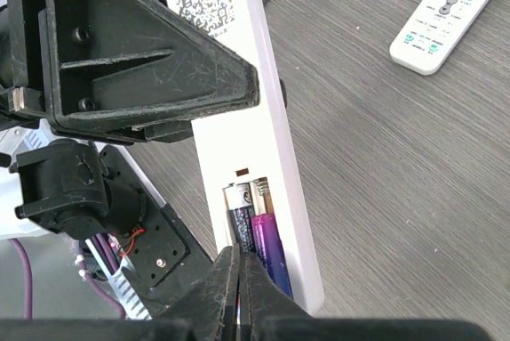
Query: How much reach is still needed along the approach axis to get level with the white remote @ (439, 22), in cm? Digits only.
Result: 27.1
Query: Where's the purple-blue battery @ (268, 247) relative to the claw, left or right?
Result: right
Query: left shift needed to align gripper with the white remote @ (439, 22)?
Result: no
